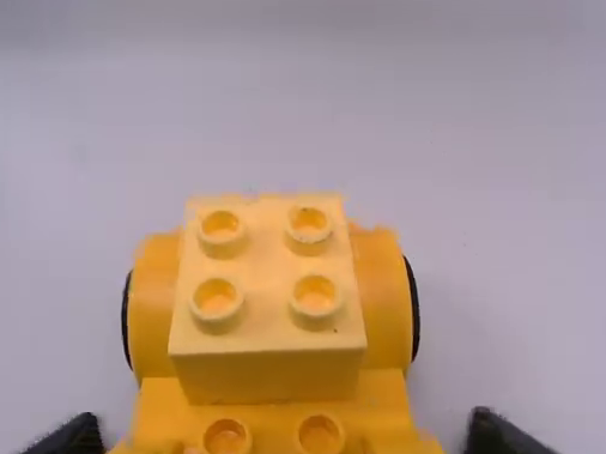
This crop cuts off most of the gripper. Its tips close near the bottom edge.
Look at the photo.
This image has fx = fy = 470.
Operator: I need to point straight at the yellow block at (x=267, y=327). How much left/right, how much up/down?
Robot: left by 0.3 cm, then up by 3.2 cm
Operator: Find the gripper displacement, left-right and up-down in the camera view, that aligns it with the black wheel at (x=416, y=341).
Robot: right by 2.7 cm, then up by 1.7 cm
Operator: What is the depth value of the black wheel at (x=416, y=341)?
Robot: 9.6 cm
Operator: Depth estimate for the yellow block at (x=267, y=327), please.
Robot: 7.4 cm
